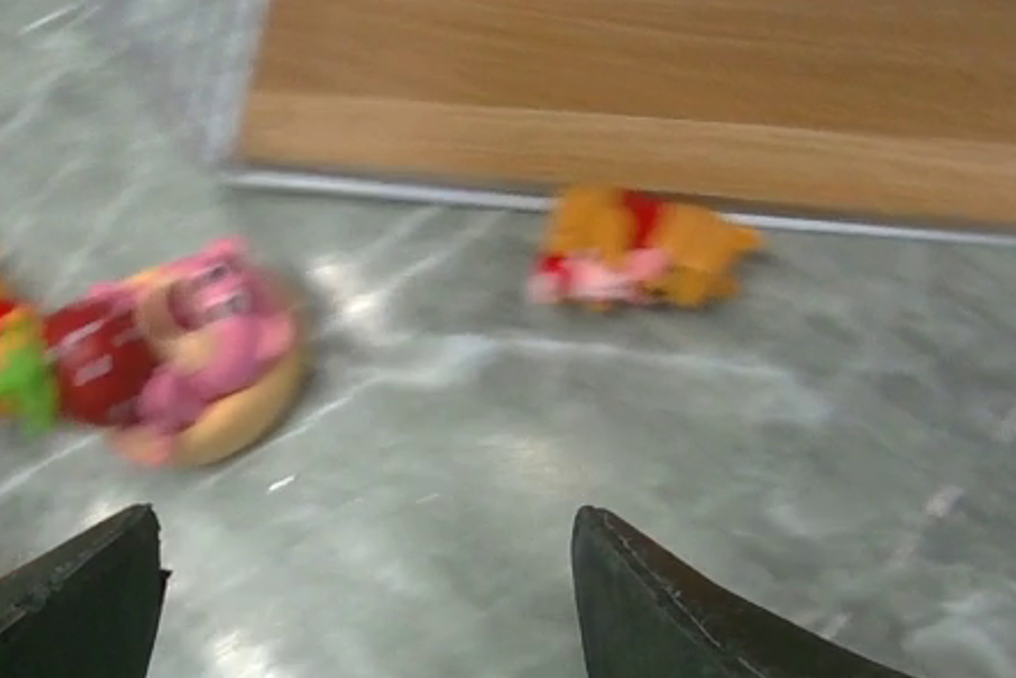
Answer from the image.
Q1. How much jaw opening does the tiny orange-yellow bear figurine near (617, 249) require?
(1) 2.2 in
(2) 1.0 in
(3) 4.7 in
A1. 2

